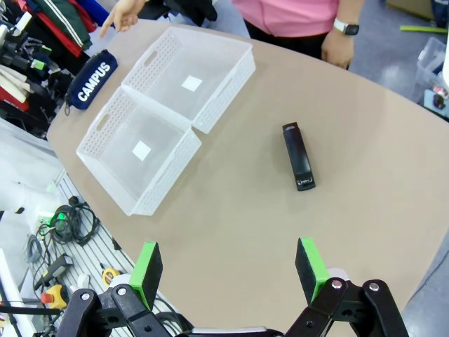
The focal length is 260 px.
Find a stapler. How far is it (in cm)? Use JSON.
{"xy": [299, 156], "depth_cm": 41.1}
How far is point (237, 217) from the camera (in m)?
0.462
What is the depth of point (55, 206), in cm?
84.0
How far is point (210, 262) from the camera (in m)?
0.453
